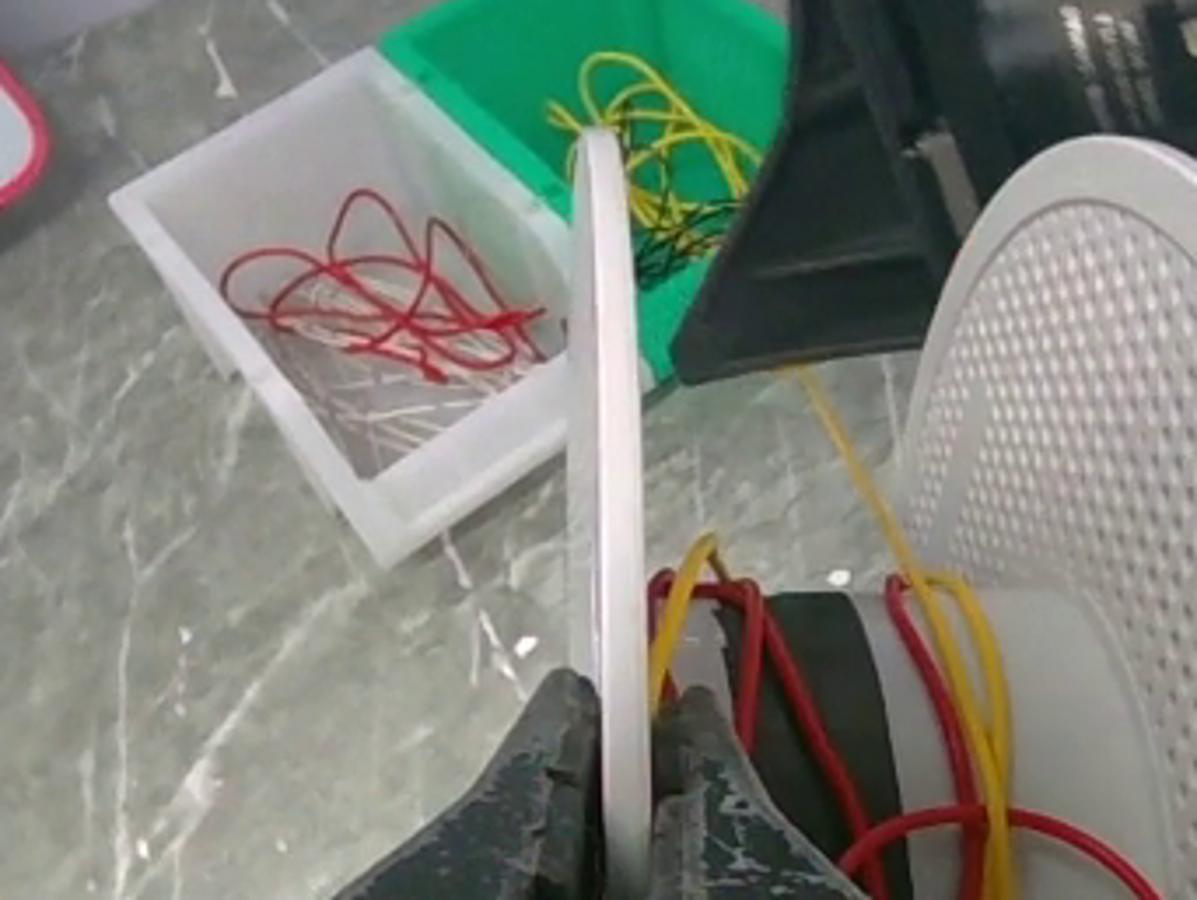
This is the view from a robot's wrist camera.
Starting from the centre of the picture, which direction leads away from the white round perforated spool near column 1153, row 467, left or right?
Answer: left
Which image half, left or right, should the arm drop a lid in so it shares a side with the white round perforated spool?
Answer: right
